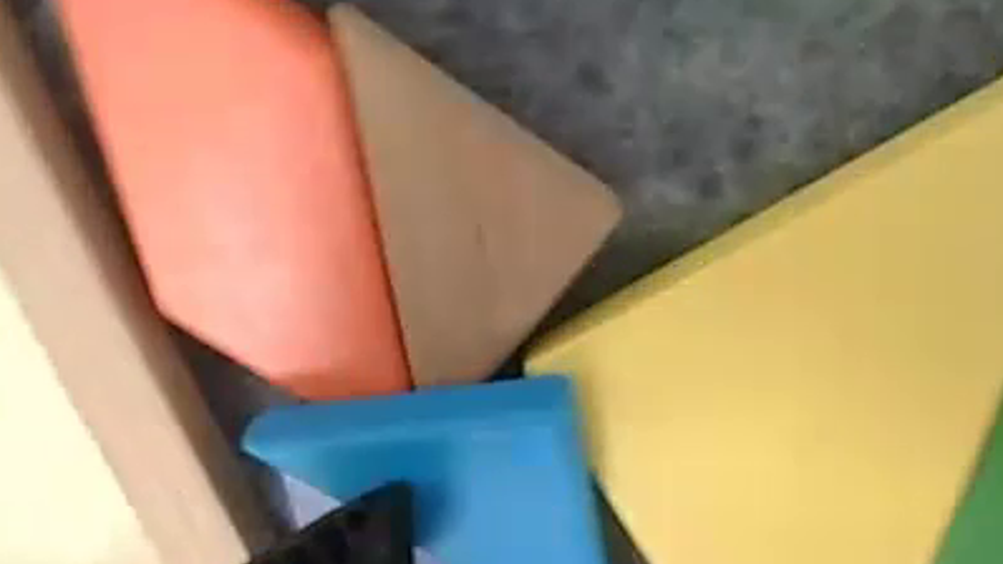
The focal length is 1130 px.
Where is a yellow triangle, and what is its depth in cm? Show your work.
Location: (792, 389)
Edge pixels: (657, 274), (993, 417)
Apparent span = √((993 - 657)² + (417 - 274)²) = 365 px
Actual span ≈ 3.9 cm
Depth = focal length × actual span / apparent span = 1130 × 3.9 / 365 = 12.1 cm
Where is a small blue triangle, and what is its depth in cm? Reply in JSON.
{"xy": [490, 451], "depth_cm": 12.1}
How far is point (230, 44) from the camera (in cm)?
11.5
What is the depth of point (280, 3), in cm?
11.5
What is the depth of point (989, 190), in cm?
11.5
